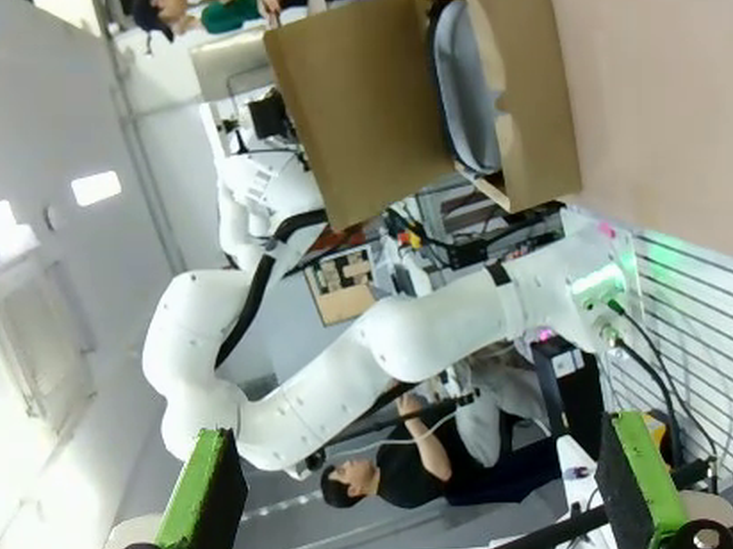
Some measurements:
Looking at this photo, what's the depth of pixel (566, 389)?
Approximately 2.264 metres.
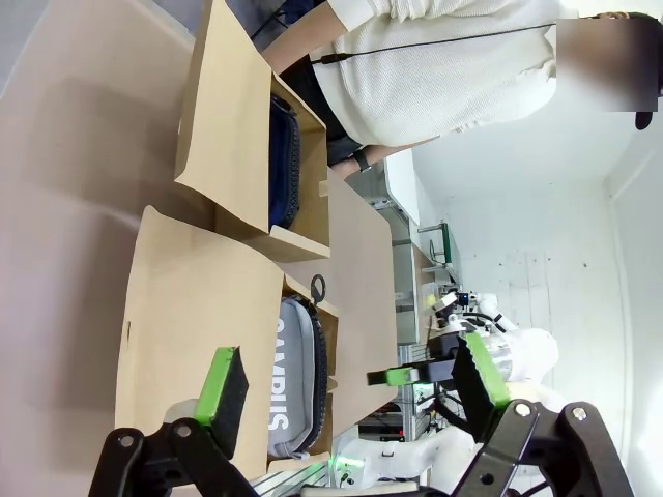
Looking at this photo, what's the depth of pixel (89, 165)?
Approximately 0.312 metres.
